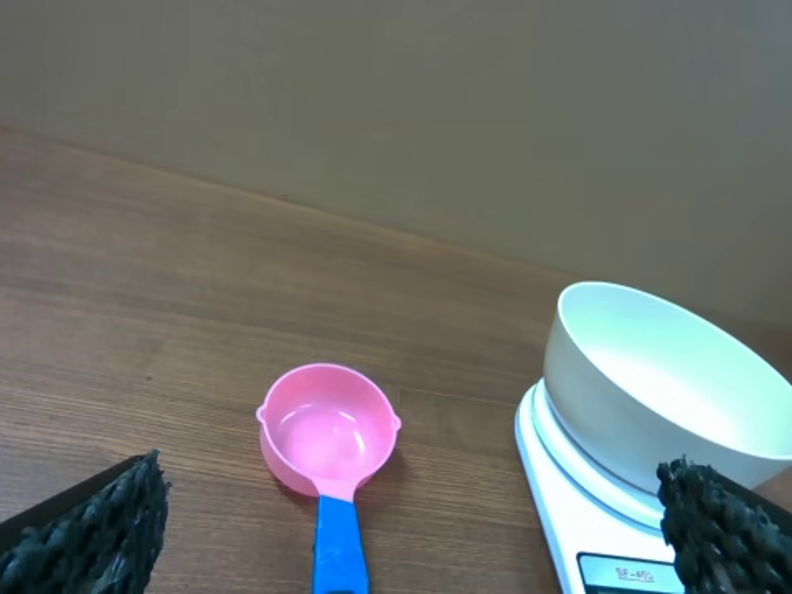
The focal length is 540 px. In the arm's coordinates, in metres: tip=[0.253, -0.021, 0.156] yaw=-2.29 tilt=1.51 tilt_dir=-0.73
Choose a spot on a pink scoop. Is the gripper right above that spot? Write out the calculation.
Pink scoop: at (329, 433)
Spot straight below the gripper: below the image
Error right in the image ≈ -0.011 m
Error up in the image ≈ 0.171 m
Image right, in the arm's axes = (cos(yaw), sin(yaw)) = (cos(-2.29), sin(-2.29)) = (-0.659, -0.752)
Image up, in the arm's axes = (-sin(yaw), cos(yaw)) = (0.752, -0.659)
Move = error right · image right + error up · image up = -0.011 · (-0.659, -0.752) + 0.171 · (0.752, -0.659) = (0.136, -0.104) m
Target = tip + move = (0.253, -0.021) + (0.136, -0.104) = (0.389, -0.125) m
Distance to move = √(0.136² + (-0.104)²) = 0.171 m
Lined up (within 0.02 m)? 0.171 ≥ 0.02, so no
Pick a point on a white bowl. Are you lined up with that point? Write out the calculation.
White bowl: at (672, 388)
Spot straight below the gripper: below the image
Error right in the image ≈ 0.230 m
Error up in the image ≈ 0.252 m
Image right, in the arm's axes = (cos(yaw), sin(yaw)) = (cos(-2.29), sin(-2.29)) = (-0.659, -0.752)
Image up, in the arm's axes = (-sin(yaw), cos(yaw)) = (0.752, -0.659)
Move = error right · image right + error up · image up = 0.230 · (-0.659, -0.752) + 0.252 · (0.752, -0.659) = (0.038, -0.339) m
Target = tip + move = (0.253, -0.021) + (0.038, -0.339) = (0.291, -0.360) m
Distance to move = √(0.038² + (-0.339)²) = 0.341 m
Lined up (within 0.02 m)? 0.341 ≥ 0.02, so no
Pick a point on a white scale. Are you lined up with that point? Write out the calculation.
White scale: at (575, 512)
Spot straight below the gripper: below the image
Error right in the image ≈ 0.134 m
Error up in the image ≈ 0.137 m
Image right, in the arm's axes = (cos(yaw), sin(yaw)) = (cos(-2.29), sin(-2.29)) = (-0.659, -0.752)
Image up, in the arm's axes = (-sin(yaw), cos(yaw)) = (0.752, -0.659)
Move = error right · image right + error up · image up = 0.134 · (-0.659, -0.752) + 0.137 · (0.752, -0.659) = (0.015, -0.191) m
Target = tip + move = (0.253, -0.021) + (0.015, -0.191) = (0.268, -0.212) m
Distance to move = √(0.015² + (-0.191)²) = 0.192 m
Lined up (within 0.02 m)? 0.192 ≥ 0.02, so no
